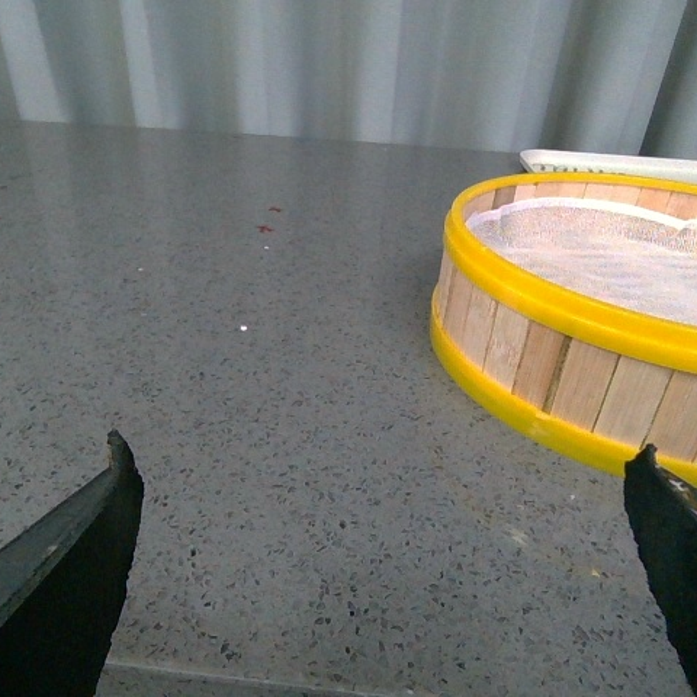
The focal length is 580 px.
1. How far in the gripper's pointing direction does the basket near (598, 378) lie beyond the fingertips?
10.8 cm
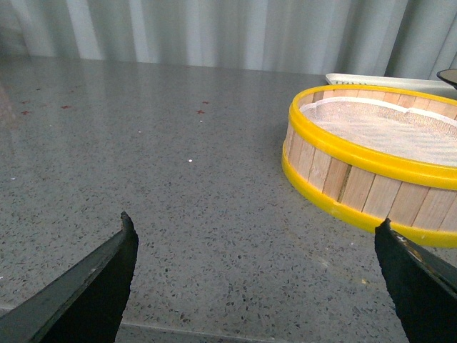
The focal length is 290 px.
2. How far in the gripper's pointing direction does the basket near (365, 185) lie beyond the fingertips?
10.9 cm
